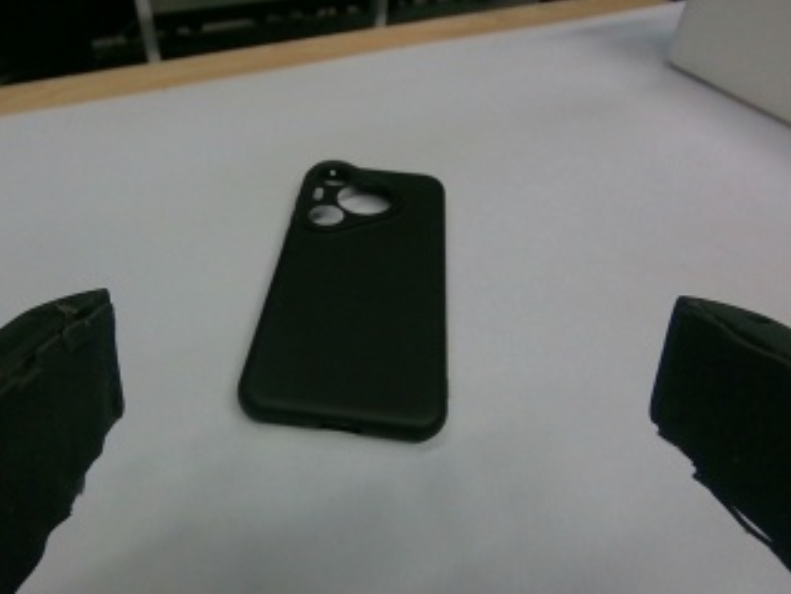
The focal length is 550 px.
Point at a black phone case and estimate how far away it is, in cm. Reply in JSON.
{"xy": [344, 372], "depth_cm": 20.7}
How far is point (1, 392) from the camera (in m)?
0.062
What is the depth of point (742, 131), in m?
0.371
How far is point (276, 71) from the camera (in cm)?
42.0
